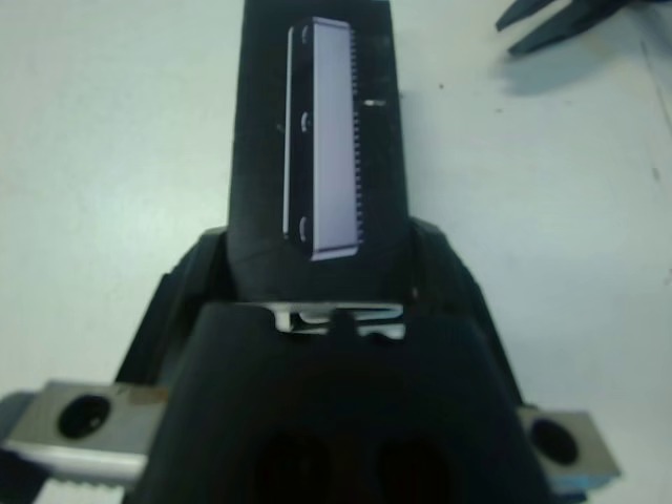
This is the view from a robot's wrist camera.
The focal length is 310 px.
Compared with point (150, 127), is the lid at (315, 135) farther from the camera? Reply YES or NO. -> NO
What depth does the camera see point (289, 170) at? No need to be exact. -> about 10 centimetres
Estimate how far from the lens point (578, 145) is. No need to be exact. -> about 15 centimetres
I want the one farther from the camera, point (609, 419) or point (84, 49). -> point (84, 49)
